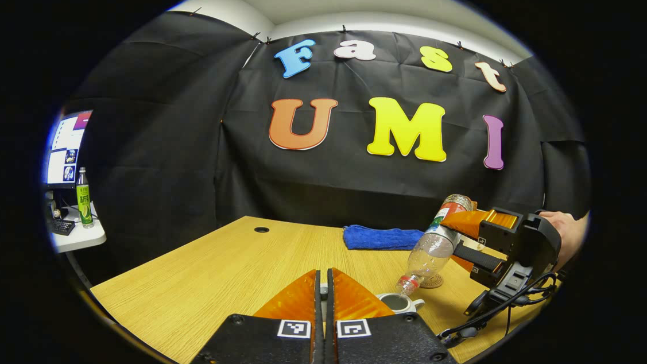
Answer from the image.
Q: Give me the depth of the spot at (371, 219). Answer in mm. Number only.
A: 654
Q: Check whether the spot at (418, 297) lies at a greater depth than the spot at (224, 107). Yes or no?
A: No
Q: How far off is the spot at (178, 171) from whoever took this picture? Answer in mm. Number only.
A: 552
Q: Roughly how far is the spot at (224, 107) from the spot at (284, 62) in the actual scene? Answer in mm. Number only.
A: 445
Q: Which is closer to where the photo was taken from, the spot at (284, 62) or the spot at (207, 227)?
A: spot at (207, 227)
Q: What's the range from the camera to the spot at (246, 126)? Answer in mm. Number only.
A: 757
